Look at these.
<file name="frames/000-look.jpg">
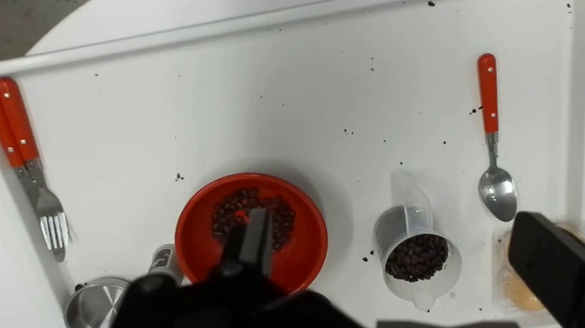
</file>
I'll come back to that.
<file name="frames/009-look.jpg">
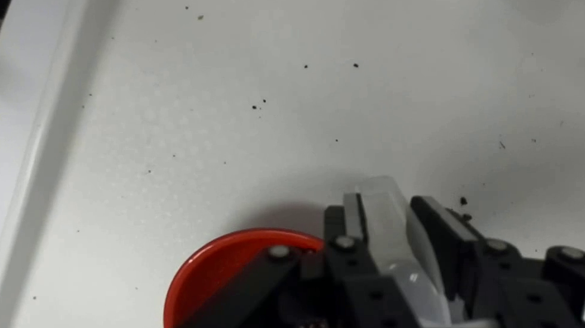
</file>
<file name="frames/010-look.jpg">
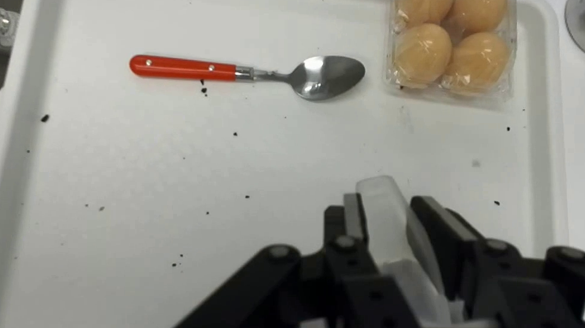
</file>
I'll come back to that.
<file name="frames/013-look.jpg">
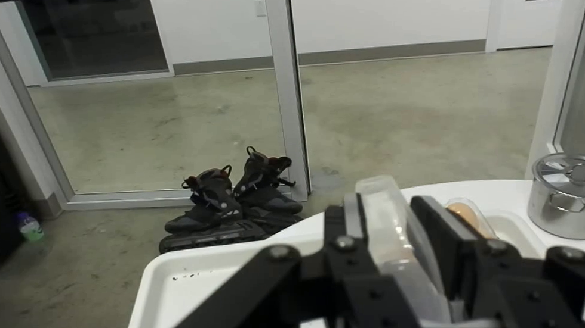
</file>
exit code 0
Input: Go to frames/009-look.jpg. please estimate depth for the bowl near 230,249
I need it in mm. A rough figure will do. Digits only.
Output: 312
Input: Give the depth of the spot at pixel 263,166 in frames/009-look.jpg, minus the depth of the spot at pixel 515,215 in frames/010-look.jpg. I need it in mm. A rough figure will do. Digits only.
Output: -53
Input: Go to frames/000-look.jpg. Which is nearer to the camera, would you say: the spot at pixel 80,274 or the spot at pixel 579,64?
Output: spot at pixel 579,64
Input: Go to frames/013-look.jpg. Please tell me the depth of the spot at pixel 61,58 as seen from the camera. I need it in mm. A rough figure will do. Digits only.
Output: 3682
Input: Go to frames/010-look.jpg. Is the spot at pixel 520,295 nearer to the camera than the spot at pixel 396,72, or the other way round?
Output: spot at pixel 520,295
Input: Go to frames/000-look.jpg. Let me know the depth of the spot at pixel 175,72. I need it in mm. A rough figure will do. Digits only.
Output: 474
